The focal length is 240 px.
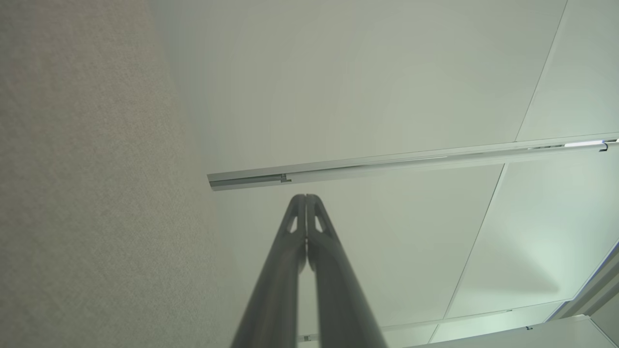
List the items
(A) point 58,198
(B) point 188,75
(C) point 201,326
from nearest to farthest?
(A) point 58,198, (C) point 201,326, (B) point 188,75

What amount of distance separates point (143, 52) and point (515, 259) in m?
1.544

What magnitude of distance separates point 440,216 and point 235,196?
78.8 centimetres

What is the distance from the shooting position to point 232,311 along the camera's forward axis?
1.498ft

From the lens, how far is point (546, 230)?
1030 mm

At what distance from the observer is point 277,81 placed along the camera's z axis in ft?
2.016

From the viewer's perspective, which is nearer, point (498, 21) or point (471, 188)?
point (498, 21)

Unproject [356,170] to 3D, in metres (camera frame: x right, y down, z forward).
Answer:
(0.152, -0.037, 0.795)

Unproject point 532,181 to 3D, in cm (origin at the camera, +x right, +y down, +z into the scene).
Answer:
(86.1, 0.3, 88.6)

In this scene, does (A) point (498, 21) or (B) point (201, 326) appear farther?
(A) point (498, 21)

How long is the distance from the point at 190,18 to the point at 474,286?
5.181ft

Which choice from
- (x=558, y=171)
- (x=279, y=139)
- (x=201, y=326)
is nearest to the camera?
(x=201, y=326)

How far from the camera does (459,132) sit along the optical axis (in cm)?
75.2

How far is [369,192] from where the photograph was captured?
840 millimetres

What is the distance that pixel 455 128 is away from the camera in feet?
2.438

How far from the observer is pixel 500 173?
85.8 centimetres

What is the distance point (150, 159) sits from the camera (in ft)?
0.815

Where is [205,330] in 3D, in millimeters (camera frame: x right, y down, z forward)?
(-151, 215, 328)

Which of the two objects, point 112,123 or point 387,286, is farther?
point 387,286

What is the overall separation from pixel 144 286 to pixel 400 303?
1264 millimetres

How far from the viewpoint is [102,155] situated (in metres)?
0.183

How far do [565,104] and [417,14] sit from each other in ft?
2.052

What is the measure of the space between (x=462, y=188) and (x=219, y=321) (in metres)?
0.895
